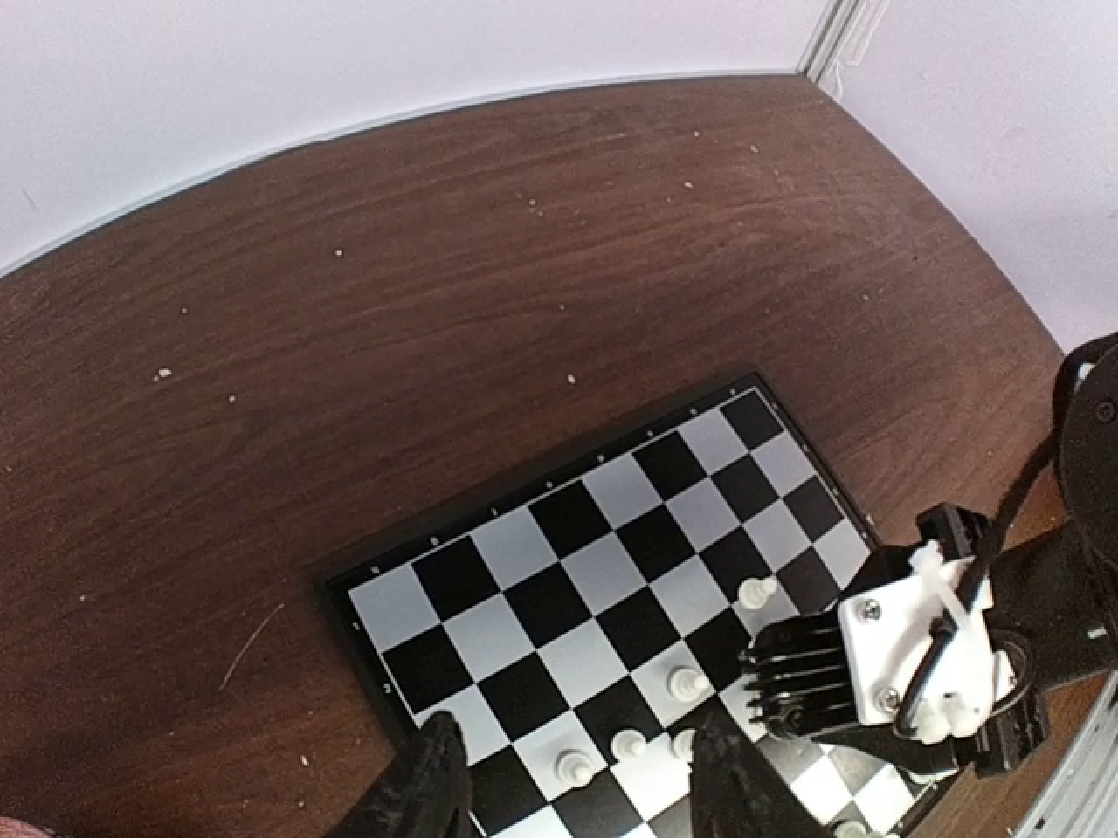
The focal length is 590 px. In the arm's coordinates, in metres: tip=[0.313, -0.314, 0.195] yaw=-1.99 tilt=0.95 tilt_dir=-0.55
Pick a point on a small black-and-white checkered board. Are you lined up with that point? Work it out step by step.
Small black-and-white checkered board: pixel (542, 618)
Going straight down, the gripper lands at: (512, 738)
Gap right in the picture ≈ 0.012 m
Gap up in the picture ≈ 0.057 m
Picture right, in the arm's axes = (cos(yaw), sin(yaw)) = (cos(-1.99), sin(-1.99)) = (-0.407, -0.913)
Picture up, in the arm's axes = (-sin(yaw), cos(yaw)) = (0.913, -0.407)
Move = gap right * picture right + gap up * picture up = 0.012 * (-0.407, -0.913) + 0.057 * (0.913, -0.407) = (0.047, -0.034) m
Target = tip + move = (0.313, -0.314) + (0.047, -0.034) = (0.360, -0.348) m
Distance to move = sqrt(0.047^2 + (-0.034)^2) = 0.058 m
Lined up (within 0.02 m)? 0.058 >= 0.02, so no
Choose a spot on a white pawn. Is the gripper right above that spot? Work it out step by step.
White pawn: pixel (631, 742)
Going straight down, the gripper lands at: (512, 738)
Gap right in the picture ≈ 0.053 m
Gap up in the picture ≈ -0.001 m
Picture right, in the arm's axes = (cos(yaw), sin(yaw)) = (cos(-1.99), sin(-1.99)) = (-0.407, -0.913)
Picture up, in the arm's axes = (-sin(yaw), cos(yaw)) = (0.913, -0.407)
Move = gap right * picture right + gap up * picture up = 0.053 * (-0.407, -0.913) + (-0.001) * (0.913, -0.407) = (-0.022, -0.048) m
Target = tip + move = (0.313, -0.314) + (-0.022, -0.048) = (0.291, -0.362) m
Distance to move = sqrt((-0.022)^2 + (-0.048)^2) = 0.053 m
Lined up (within 0.02 m)? 0.053 >= 0.02, so no
